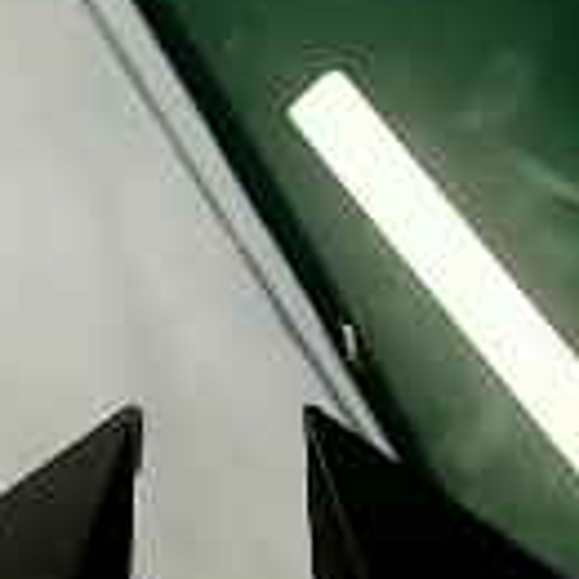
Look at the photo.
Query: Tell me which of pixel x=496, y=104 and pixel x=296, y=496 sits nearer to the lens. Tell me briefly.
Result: pixel x=496, y=104
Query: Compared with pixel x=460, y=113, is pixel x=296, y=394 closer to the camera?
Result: nope
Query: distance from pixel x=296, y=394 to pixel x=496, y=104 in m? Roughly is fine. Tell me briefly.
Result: Roughly 0.10 m in a straight line.
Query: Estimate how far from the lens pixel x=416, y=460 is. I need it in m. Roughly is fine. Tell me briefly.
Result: Its depth is about 0.28 m.
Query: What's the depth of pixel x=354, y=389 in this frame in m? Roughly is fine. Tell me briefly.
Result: That's 0.28 m.
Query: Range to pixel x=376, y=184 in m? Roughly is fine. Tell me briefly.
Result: Approximately 0.25 m.
